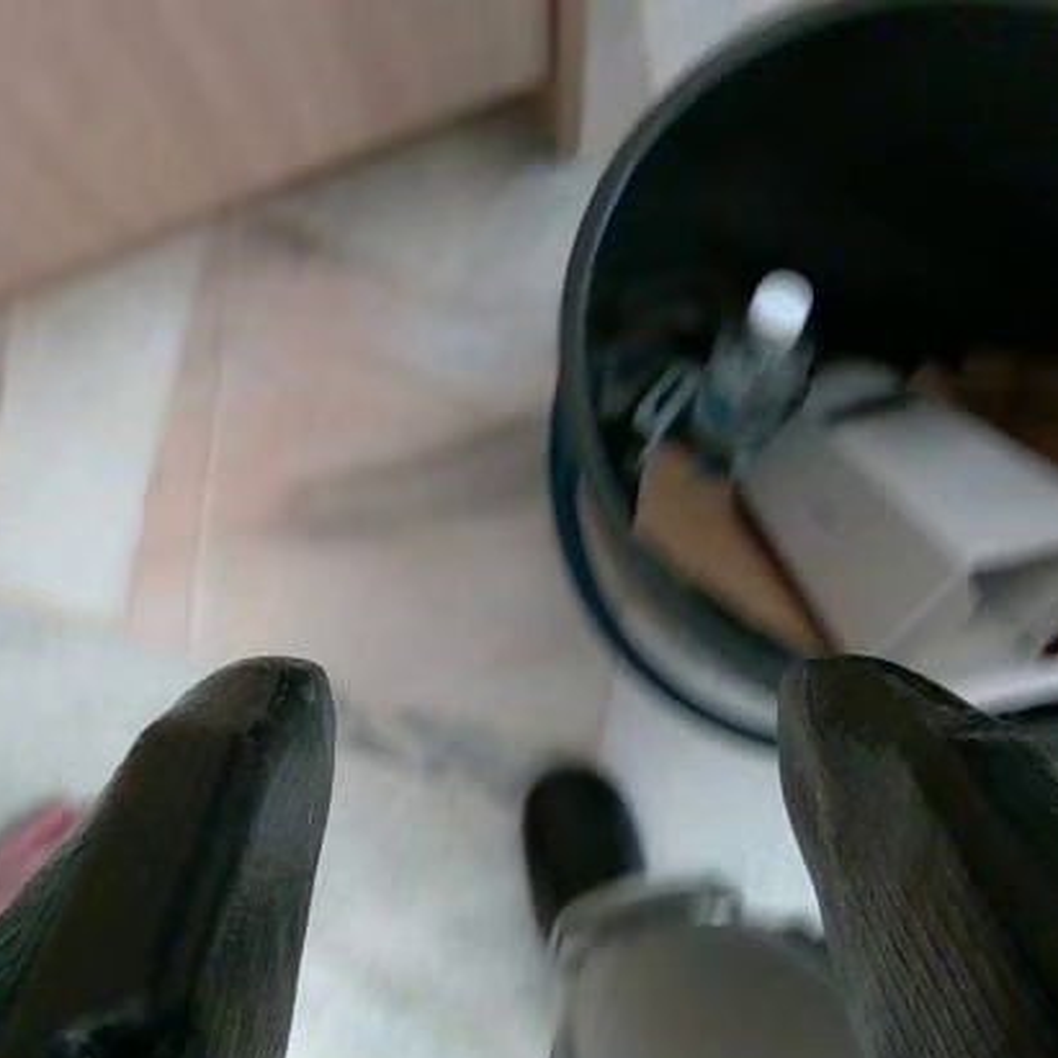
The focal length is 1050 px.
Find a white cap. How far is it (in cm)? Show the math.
Pixel: (778, 310)
Opposite edges: (768, 343), (792, 272)
Span in pixels = √((792 - 768)² + (343 - 272)²) = 75 px
Physical span ≈ 3.6 cm
Depth = focal length × physical span / span in pixels = 1050 × 3.6 / 75 = 50.4 cm
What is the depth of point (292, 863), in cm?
8.2
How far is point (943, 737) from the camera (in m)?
0.076
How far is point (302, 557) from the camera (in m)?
0.650
